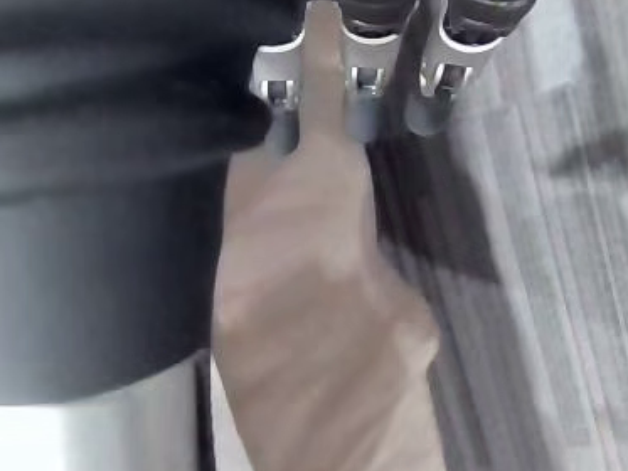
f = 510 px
| more distant of the surface at column 101, row 111 / the surface at column 556, row 31 | surface at column 556, row 31 |
